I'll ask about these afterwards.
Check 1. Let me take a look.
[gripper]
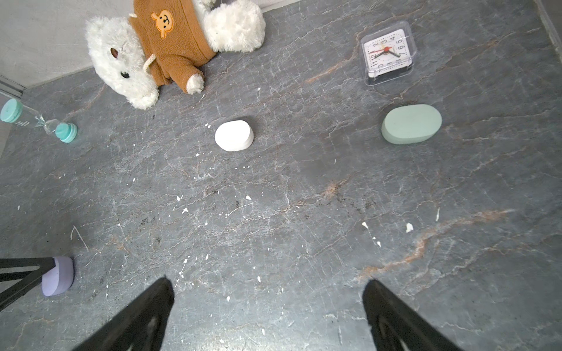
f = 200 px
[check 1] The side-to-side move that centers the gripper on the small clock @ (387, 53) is 6.5 inches to the right.
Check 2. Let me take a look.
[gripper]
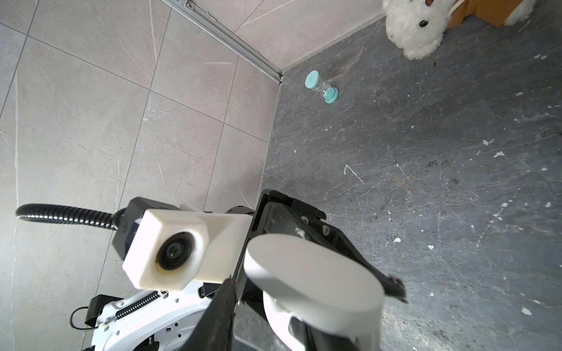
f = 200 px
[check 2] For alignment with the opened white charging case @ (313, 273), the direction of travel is right.
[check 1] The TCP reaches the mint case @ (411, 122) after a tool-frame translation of 6.8 inches to the right, 1.4 inches up and 6.9 inches forward.
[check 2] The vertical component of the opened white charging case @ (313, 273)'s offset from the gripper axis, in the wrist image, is 1.0 inches up.
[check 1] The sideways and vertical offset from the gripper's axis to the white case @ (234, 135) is 1.9 inches to the left and 0.2 inches up.
